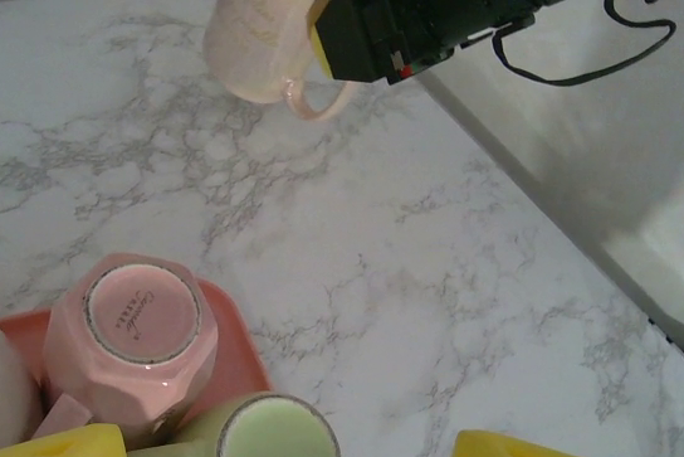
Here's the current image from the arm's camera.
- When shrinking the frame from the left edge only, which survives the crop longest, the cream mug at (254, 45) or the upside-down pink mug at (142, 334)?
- The cream mug
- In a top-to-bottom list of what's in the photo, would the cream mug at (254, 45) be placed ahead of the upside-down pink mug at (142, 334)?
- Yes
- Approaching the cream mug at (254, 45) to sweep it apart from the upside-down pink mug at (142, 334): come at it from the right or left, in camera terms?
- Left
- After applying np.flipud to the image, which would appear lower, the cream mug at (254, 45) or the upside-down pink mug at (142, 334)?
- The cream mug
